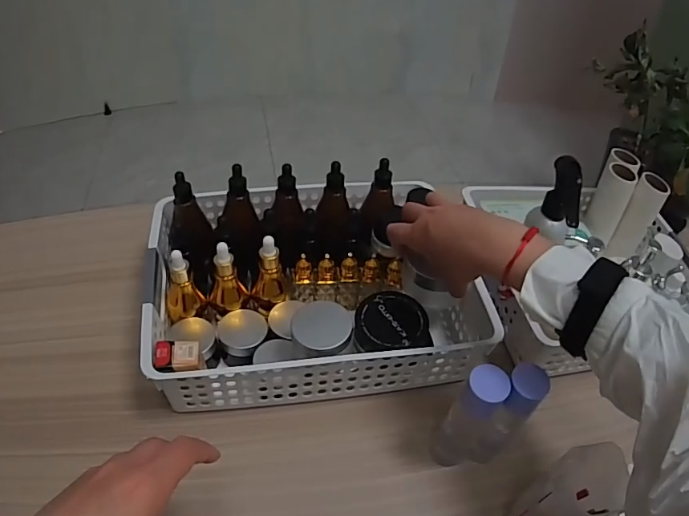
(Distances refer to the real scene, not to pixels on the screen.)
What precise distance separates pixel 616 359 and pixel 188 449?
0.870 ft

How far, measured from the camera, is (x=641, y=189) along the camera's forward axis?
557mm

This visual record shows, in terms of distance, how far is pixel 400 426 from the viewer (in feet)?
1.51

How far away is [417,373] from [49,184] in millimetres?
1944

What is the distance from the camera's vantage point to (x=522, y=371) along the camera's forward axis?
36.5 centimetres

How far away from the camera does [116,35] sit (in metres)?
2.24

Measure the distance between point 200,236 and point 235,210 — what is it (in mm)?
49

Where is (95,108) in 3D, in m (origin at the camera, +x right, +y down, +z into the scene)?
(-1.318, -0.842, 2.344)

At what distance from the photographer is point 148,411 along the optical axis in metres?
0.44

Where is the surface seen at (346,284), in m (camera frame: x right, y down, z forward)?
(0.002, 0.028, 0.533)

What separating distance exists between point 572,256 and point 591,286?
0.04m

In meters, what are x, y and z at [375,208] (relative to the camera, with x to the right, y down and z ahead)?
(0.035, -0.057, 0.565)

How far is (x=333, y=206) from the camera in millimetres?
549

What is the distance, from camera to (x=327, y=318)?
435 millimetres

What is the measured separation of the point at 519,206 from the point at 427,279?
0.707 ft

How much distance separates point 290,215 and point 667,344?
393 millimetres

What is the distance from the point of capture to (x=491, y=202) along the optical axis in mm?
614

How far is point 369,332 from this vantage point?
44.6 centimetres
